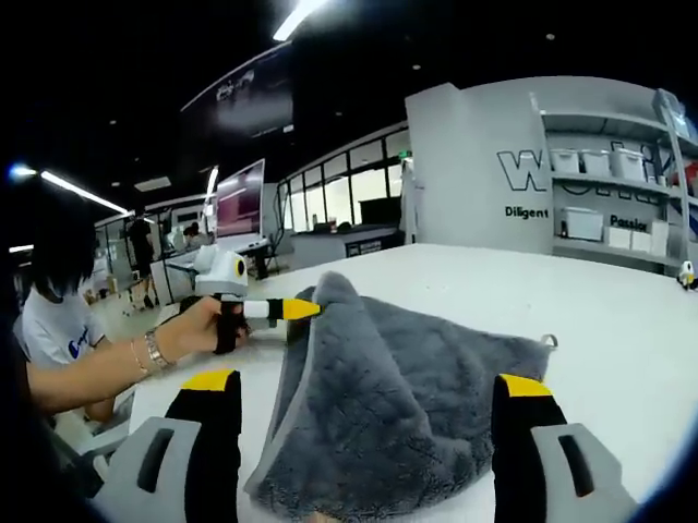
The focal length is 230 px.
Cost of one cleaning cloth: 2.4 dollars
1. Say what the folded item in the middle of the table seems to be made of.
Soft, plush fabric
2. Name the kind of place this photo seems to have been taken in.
An office or workshop
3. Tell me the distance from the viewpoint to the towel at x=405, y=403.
0.15 m
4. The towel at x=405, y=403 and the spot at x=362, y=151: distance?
4.76 m
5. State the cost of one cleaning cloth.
2.4 dollars
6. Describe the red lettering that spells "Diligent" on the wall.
The "Diligent" lettering is black, not red.
